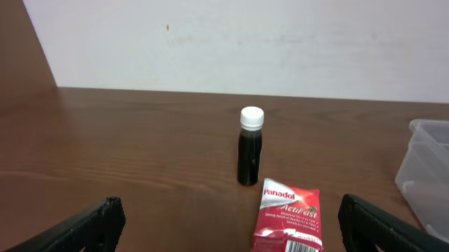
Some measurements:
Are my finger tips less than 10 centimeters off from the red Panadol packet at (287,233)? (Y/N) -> N
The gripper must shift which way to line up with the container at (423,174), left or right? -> right
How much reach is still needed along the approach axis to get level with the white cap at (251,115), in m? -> 0.191
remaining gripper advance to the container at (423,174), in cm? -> 14.9
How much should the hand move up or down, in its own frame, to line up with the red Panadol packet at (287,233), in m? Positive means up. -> -0.128
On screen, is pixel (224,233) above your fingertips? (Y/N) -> N
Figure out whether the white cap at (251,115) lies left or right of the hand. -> right
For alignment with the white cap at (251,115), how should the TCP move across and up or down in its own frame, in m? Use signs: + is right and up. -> (0.032, -0.041)
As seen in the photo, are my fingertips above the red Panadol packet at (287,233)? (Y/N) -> Y
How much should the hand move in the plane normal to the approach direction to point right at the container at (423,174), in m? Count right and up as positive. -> (0.239, -0.100)
